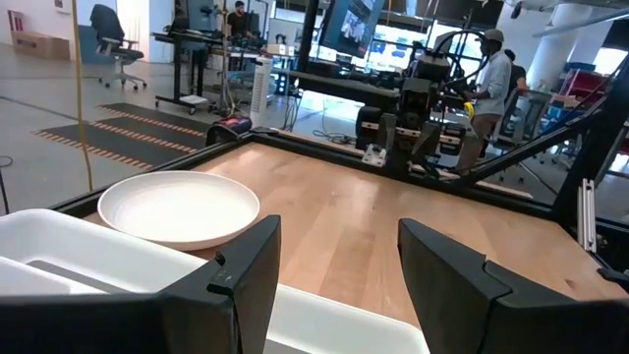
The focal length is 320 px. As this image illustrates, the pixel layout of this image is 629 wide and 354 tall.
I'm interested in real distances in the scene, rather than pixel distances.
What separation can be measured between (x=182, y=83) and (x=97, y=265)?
4897mm

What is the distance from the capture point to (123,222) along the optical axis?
373mm

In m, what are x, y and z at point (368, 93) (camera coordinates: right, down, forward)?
(0.201, -0.343, 1.262)

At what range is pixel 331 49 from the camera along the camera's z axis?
1.32m

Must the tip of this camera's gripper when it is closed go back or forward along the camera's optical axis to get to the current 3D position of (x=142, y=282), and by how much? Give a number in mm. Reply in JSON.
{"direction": "forward", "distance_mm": 186}

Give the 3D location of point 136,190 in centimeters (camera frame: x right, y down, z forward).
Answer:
(-25.6, 1.4, 44.6)

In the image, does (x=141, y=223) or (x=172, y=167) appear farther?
(x=172, y=167)

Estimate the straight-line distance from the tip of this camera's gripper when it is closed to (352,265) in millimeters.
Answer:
315

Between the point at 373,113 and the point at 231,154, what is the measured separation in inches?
12.88

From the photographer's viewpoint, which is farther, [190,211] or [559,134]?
[559,134]

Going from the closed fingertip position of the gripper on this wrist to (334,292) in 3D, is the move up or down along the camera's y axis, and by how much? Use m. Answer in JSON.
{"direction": "down", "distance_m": 0.107}

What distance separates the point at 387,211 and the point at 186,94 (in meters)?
4.66

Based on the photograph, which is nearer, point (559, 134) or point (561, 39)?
point (559, 134)

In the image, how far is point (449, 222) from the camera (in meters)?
0.58

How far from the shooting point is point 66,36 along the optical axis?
485.0 centimetres

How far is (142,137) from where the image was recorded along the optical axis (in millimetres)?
3137

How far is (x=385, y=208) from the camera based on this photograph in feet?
1.93

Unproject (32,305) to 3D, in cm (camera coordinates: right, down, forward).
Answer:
(-3.2, 1.4, 3.5)

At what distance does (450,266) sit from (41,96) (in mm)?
5037

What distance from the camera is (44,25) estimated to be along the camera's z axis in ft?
15.63

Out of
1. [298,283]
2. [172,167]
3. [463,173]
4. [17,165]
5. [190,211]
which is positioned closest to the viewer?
[298,283]

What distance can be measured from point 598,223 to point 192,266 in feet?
2.63

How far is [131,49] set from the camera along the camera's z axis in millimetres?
4988

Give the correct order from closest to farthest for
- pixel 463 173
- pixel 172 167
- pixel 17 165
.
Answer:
1. pixel 172 167
2. pixel 463 173
3. pixel 17 165

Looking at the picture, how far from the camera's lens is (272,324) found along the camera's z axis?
27.8 centimetres

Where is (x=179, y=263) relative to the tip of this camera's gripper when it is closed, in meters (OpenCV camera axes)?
(-0.136, 0.056, 0.180)

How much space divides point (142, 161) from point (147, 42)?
334.0 cm
